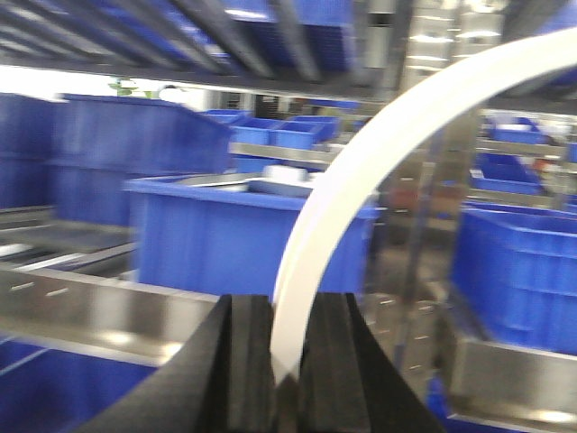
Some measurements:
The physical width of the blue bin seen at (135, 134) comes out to 6.1 inches.
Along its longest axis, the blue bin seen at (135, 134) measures 16.1 inches.
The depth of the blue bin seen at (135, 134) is 37.7 inches.
